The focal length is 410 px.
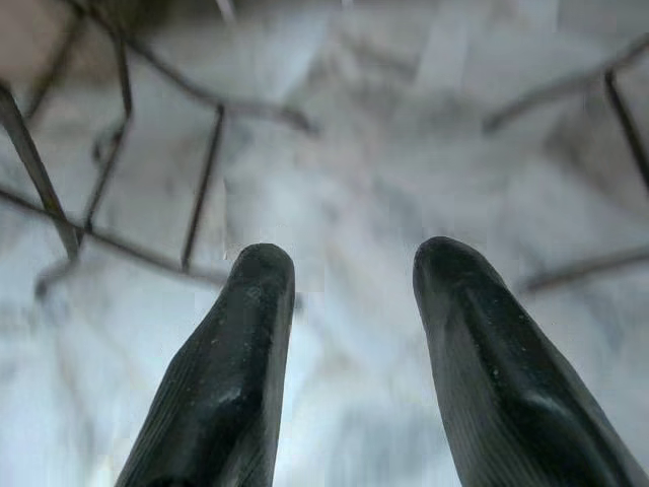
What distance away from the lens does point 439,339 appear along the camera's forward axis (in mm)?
85

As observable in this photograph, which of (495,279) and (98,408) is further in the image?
(98,408)

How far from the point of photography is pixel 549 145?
87.2 centimetres

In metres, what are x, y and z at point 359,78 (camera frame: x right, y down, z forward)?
(0.076, -0.428, 1.055)

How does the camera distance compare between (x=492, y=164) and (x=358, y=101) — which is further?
(x=358, y=101)

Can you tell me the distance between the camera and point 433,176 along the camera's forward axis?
0.878 m

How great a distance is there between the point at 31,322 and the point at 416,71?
107.1 cm

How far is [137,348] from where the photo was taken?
0.821m

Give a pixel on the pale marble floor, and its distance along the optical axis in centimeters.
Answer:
[355, 153], 93.8 centimeters

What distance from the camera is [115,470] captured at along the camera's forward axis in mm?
737

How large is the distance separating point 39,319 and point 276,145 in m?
0.661

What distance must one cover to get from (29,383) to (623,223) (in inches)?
48.77

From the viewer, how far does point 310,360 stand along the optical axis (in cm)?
76.0

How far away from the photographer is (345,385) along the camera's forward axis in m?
0.730

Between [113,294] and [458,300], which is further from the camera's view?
[113,294]

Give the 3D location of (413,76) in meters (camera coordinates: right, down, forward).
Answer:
(0.207, -0.419, 1.018)

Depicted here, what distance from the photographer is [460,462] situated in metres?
0.073

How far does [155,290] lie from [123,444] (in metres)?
0.294
